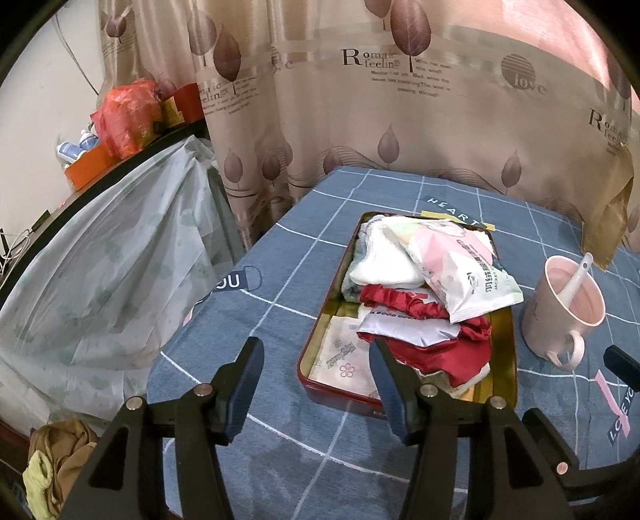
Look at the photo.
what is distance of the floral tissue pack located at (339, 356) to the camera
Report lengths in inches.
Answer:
8.5 in
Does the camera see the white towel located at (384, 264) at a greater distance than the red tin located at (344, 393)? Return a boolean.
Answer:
true
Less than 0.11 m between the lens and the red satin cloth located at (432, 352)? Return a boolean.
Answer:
false
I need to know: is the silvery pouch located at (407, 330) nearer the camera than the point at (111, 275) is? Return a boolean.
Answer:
true
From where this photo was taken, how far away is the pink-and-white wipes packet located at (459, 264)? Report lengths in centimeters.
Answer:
16.3 cm
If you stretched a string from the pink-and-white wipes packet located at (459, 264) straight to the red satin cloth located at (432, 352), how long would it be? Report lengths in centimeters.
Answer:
6.9 cm
